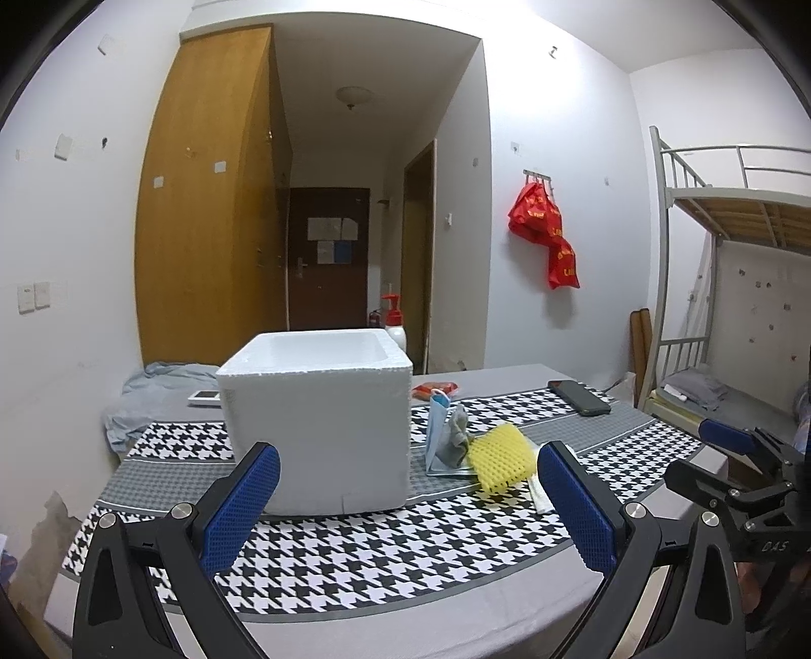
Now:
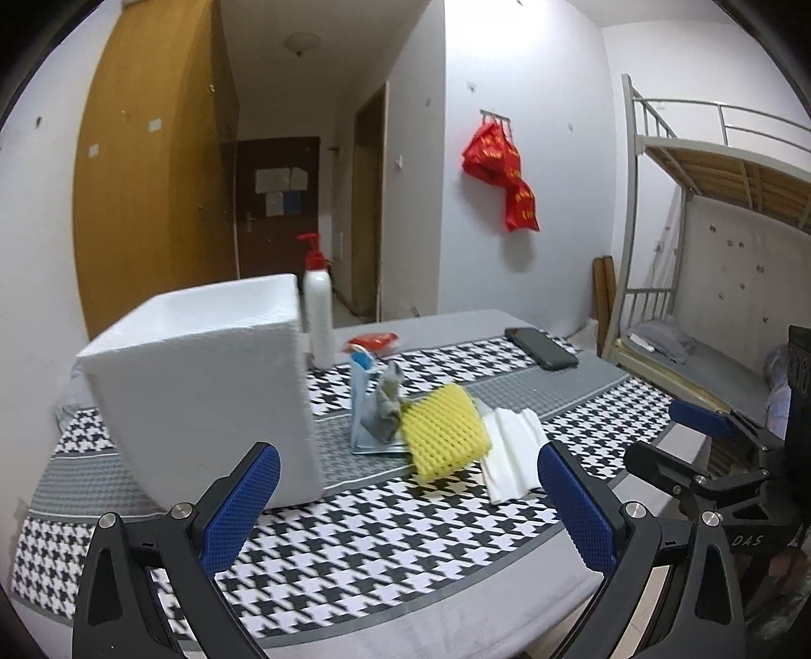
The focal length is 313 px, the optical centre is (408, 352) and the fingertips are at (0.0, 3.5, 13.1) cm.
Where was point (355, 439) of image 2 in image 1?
[430, 464]
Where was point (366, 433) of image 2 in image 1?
[438, 460]
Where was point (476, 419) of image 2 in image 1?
[527, 449]
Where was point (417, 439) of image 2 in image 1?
[481, 463]
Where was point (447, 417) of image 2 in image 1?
[504, 447]
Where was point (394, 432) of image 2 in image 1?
[461, 459]
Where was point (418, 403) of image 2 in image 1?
[480, 438]
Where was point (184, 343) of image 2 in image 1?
[324, 376]
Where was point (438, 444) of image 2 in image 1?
[498, 466]
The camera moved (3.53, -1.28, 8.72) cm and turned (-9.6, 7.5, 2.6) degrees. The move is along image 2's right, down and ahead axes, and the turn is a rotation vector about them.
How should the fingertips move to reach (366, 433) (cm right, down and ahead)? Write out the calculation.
Match in image 1: (438, 460)
Lens distortion: too large to triangulate
Estimated depth ≈ 30.5 cm
Right of the camera ≈ -4.1 cm
Down from the camera ≈ 8.1 cm
From the fingertips = (right, down, depth) − fingertips = (-4.1, 8.1, 30.5) − (0.0, 3.5, 13.1) = (-4.1, 4.6, 17.4) cm
Is that point where the fingertips would close? no
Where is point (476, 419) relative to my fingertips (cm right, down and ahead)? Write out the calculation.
Match in image 1: (527, 449)
Lens distortion: too large to triangulate
Estimated depth ≈ 27.3 cm
Right of the camera ≈ 6.2 cm
Down from the camera ≈ 6.0 cm
From the fingertips = (right, down, depth) − fingertips = (6.2, 6.0, 27.3) − (0.0, 3.5, 13.1) = (6.2, 2.5, 14.2) cm
Is that point where the fingertips would close? no
